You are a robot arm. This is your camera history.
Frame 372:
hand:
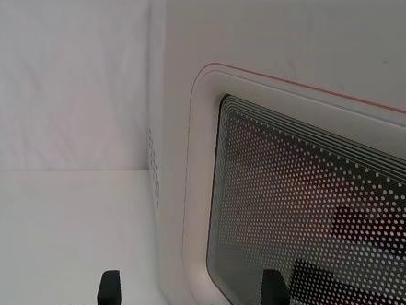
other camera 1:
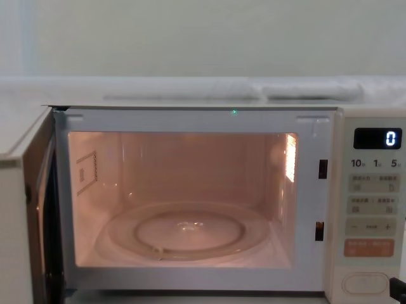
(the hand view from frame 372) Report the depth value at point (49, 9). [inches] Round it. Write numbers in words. eighteen inches
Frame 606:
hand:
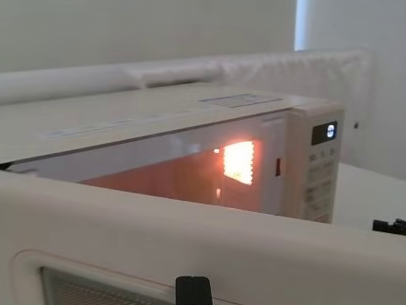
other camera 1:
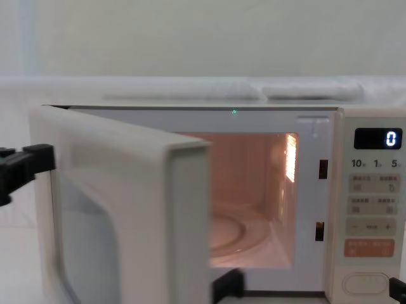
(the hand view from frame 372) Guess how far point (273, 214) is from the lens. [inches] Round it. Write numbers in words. eight inches
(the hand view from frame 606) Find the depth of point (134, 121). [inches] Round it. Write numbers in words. fifteen inches
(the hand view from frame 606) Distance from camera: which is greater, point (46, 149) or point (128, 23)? point (128, 23)
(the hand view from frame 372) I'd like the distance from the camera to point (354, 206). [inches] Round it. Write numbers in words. six inches
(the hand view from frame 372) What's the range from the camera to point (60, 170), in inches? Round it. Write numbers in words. twenty-two inches
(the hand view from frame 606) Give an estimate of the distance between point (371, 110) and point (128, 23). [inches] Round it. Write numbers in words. twenty-eight inches
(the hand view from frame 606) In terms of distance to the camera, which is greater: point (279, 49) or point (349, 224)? point (279, 49)
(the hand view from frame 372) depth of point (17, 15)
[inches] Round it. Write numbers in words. eighteen inches
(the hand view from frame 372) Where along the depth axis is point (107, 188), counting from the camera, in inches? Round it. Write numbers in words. twenty inches
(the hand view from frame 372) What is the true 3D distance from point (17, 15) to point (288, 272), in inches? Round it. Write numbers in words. eighteen inches
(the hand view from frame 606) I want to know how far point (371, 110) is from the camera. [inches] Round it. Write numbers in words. forty-one inches
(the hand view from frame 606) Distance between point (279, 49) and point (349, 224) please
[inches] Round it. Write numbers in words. twenty-one inches
